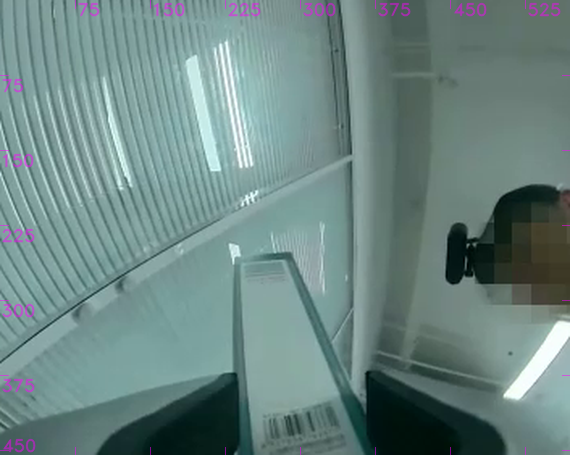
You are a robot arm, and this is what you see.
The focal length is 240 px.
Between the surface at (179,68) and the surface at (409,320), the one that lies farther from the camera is the surface at (409,320).
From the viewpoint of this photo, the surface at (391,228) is 2.12 m away.
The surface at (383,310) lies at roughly 2.46 m from the camera.
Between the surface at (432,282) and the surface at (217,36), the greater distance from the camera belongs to the surface at (432,282).
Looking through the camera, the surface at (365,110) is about 1.28 m away.
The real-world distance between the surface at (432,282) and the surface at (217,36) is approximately 2.44 m.
